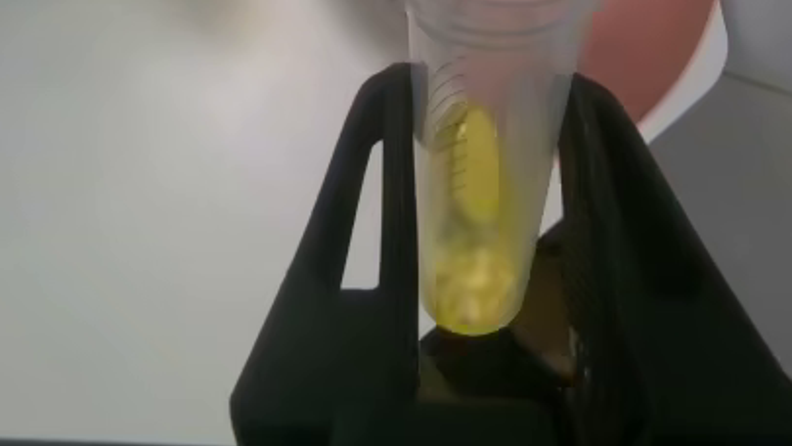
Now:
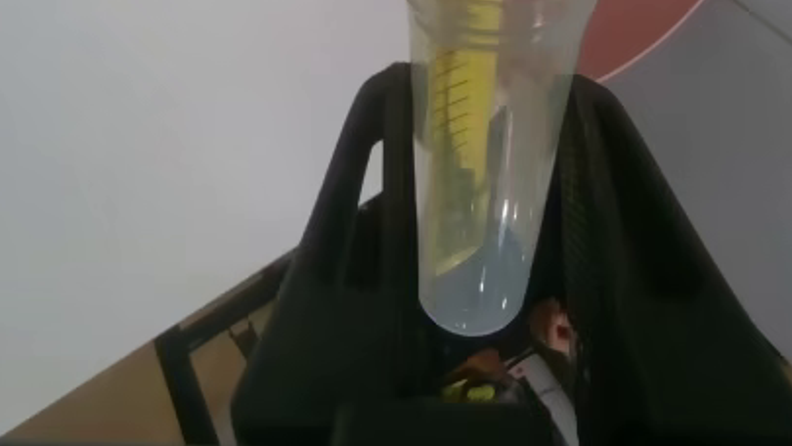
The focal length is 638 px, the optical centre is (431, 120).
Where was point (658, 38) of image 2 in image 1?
[662, 99]
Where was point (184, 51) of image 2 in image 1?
[221, 167]
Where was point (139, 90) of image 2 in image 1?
[183, 208]
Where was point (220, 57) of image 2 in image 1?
[253, 173]
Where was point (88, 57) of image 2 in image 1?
[137, 175]
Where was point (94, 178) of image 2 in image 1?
[146, 303]
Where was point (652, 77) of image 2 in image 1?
[720, 196]
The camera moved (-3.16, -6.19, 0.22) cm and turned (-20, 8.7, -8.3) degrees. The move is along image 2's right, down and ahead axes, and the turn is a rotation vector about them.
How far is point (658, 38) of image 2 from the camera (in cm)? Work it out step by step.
Match in image 1: (662, 99)
Lens distortion: small
Without the rotation = (662, 99) rotated by (20, -8.7, 8.3) degrees = (585, -101)
Shift in y = -101 − 38 = -139 px
Pixels from centre = -101 − 120 = -221 px
Depth = (focal length × move down − pixels from centre × move ahead) / shift = (638 × (-6.19) − (-221) × 0.22) / (-139) = (-3949.22 − (-48.62)) / (-139) = -3900.6 / (-139) = 28.1 cm
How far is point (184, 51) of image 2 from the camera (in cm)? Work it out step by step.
Match in image 1: (221, 167)
Lens distortion: small
Without the rotation = (221, 167) rotated by (20, -8.7, 8.3) degrees = (106, -108)
Shift in y = -108 − 51 = -159 px
Pixels from centre = -108 − 120 = -228 px
Depth = (focal length × move down − pixels from centre × move ahead) / shift = (638 × (-6.19) − (-228) × 0.22) / (-159) = (-3949.22 − (-50.16)) / (-159) = -3899.06 / (-159) = 24.5 cm
